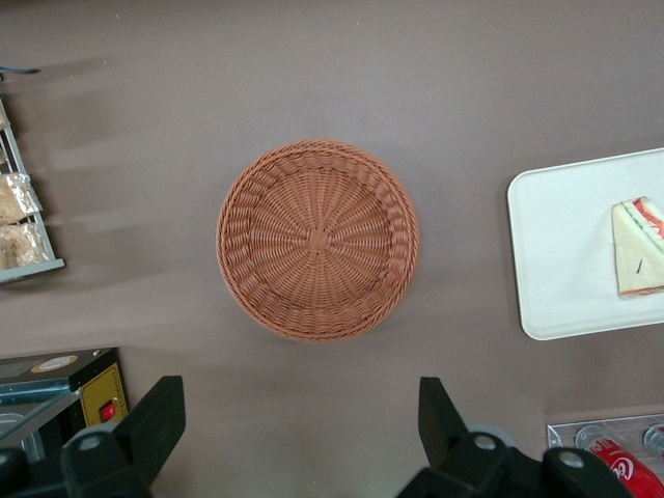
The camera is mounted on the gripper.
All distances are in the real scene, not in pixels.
the spot at (338, 294) → the spot at (294, 360) length: 13.9 cm
the tray at pixel (560, 250) depth estimate: 61.6 cm
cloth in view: no
the spot at (75, 256) camera depth: 65.5 cm
camera depth of the basket: 62.0 cm
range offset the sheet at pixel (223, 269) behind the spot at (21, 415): sheet not found
